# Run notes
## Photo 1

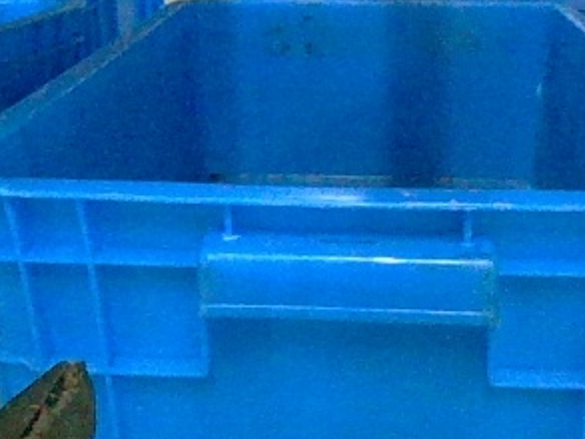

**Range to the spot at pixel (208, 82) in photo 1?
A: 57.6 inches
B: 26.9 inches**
B

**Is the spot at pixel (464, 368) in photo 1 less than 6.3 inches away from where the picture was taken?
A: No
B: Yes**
A

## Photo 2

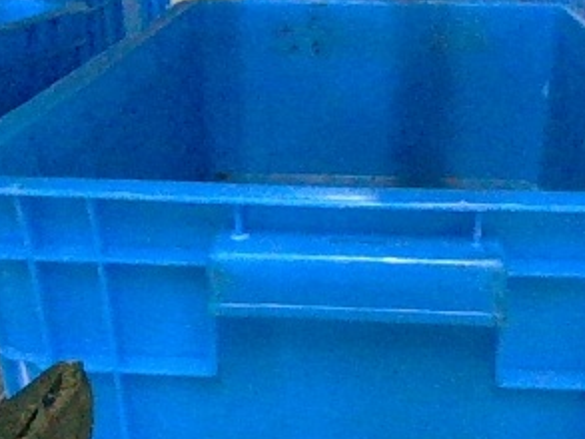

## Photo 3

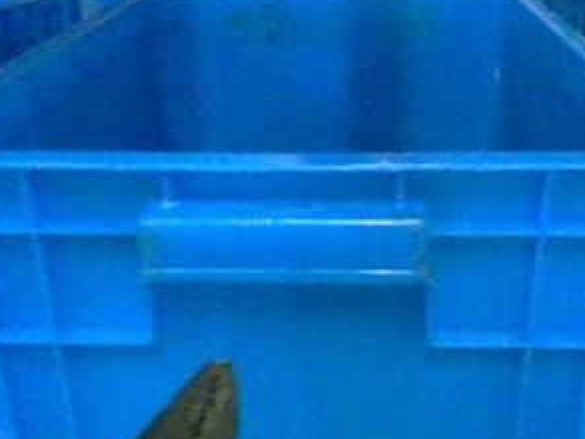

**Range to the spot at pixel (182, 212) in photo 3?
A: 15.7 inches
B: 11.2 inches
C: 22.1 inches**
B

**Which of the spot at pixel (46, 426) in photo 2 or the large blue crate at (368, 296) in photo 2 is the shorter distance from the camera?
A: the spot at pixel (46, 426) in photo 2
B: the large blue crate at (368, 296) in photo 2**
A

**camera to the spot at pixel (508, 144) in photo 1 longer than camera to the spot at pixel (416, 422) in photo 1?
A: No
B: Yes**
B

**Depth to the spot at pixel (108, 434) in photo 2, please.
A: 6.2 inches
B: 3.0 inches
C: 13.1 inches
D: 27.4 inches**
C

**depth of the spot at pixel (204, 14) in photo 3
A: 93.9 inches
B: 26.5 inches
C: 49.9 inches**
B

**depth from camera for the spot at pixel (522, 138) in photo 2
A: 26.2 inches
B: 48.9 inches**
A

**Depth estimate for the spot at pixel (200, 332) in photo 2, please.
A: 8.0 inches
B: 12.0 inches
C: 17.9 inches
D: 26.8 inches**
B

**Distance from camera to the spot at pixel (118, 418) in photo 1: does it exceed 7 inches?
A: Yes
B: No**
A

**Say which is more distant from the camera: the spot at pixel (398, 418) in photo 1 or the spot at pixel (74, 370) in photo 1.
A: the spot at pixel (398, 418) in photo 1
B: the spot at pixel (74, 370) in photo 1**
A

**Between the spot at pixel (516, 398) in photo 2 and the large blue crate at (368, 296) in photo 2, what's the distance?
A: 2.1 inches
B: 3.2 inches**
B

